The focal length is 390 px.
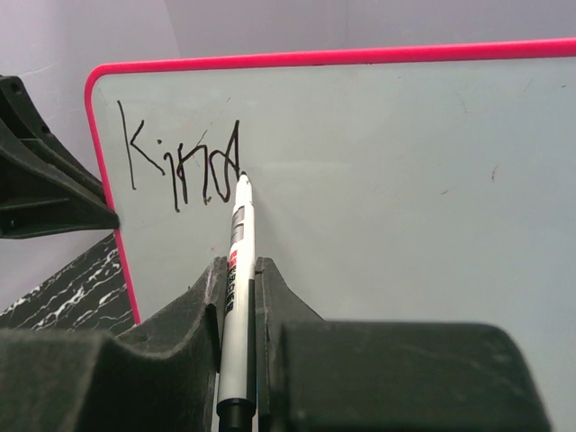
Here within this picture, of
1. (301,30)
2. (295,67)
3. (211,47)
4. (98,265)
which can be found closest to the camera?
(295,67)

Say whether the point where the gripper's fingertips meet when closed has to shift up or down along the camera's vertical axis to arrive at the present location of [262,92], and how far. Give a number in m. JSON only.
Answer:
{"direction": "up", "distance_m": 0.079}

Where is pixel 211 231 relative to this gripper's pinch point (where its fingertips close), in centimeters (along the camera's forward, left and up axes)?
(8.6, 2.9, 1.0)

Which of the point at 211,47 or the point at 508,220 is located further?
the point at 211,47

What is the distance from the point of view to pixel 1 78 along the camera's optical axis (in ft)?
0.800

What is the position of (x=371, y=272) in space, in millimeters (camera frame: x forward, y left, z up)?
(202, -42, -29)

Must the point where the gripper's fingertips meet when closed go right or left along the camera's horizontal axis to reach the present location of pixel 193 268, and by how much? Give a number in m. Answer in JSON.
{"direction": "left", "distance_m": 0.044}

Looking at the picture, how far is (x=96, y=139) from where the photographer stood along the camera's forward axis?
0.243 meters

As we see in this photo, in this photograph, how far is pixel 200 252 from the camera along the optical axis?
0.797ft

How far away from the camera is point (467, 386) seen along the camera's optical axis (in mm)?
32

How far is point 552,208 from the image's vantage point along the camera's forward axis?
15.8 centimetres

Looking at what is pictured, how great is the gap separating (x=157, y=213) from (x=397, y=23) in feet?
1.523

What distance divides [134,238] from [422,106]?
0.198 meters

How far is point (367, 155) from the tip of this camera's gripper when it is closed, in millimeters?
78

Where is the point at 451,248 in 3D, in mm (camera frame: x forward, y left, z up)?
(181, -73, -15)

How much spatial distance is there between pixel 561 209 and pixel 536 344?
0.066 m

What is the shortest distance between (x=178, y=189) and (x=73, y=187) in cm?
8.0

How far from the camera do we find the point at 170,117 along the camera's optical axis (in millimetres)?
215

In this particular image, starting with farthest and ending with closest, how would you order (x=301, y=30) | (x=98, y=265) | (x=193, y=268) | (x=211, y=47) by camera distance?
(x=211, y=47)
(x=98, y=265)
(x=301, y=30)
(x=193, y=268)

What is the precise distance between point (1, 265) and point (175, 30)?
22.78 inches

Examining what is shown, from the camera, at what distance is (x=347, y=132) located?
0.179 meters

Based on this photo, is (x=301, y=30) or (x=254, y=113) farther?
(x=301, y=30)

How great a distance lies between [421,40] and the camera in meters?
0.540

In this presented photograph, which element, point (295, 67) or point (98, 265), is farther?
point (98, 265)

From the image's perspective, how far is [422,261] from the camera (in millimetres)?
189

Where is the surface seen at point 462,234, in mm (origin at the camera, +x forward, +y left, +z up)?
(176, -76, -8)

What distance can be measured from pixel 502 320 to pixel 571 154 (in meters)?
0.079
